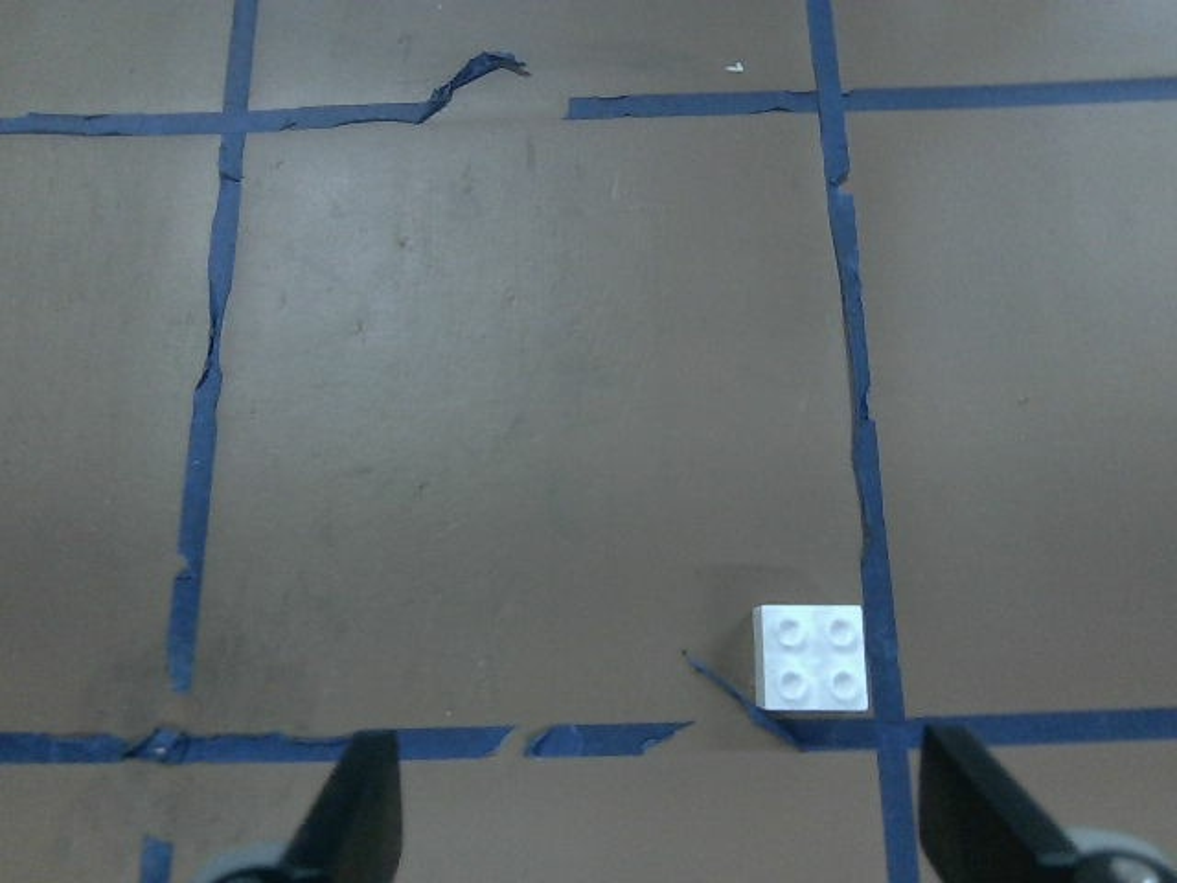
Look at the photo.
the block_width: 3.4 centimeters
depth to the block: 26.7 centimeters
